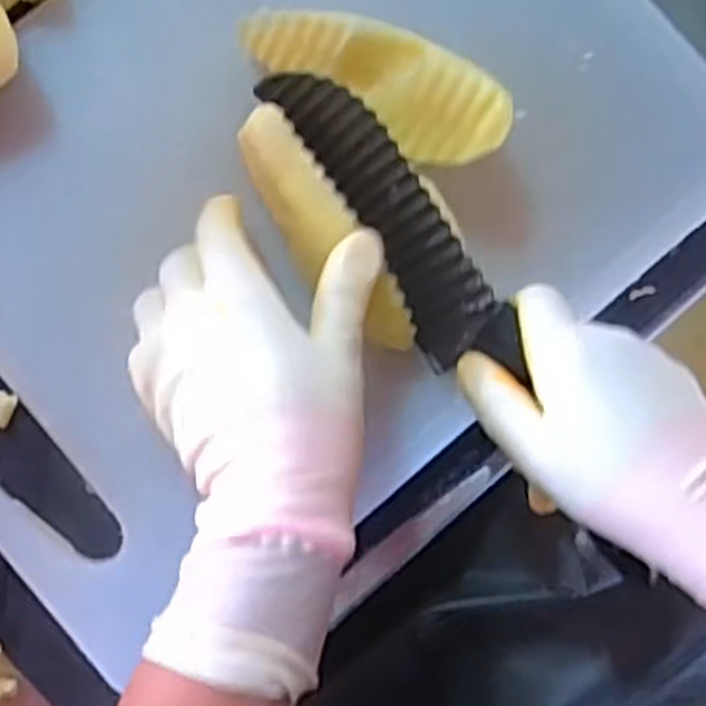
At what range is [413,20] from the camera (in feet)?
1.40

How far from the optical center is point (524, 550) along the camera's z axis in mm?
454

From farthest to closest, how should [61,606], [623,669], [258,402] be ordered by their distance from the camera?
[623,669]
[61,606]
[258,402]

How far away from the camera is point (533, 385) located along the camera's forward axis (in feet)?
1.21

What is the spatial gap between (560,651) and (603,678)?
0.02 m

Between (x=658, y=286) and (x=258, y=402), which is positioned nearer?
(x=258, y=402)

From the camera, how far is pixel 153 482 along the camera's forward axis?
40.8cm

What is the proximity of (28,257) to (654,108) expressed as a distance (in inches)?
11.64

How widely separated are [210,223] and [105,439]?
11.2 centimetres

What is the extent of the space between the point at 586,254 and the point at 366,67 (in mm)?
133

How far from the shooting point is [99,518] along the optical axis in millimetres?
407

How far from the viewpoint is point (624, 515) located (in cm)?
34.4

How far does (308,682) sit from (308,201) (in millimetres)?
188

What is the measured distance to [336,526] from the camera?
1.098 feet

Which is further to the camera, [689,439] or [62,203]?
[62,203]

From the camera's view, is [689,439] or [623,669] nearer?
[689,439]

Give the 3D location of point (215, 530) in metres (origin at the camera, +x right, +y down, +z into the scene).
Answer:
(-0.051, 0.065, 0.341)

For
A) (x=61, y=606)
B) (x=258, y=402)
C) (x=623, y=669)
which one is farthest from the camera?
(x=623, y=669)

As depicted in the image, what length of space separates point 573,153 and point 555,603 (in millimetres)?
208

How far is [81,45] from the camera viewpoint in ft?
1.33

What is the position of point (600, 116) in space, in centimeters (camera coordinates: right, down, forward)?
(11.4, -11.0, 43.7)

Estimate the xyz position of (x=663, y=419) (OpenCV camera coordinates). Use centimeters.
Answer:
(11.2, 2.4, 34.9)

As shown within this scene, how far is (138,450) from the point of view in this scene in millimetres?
410
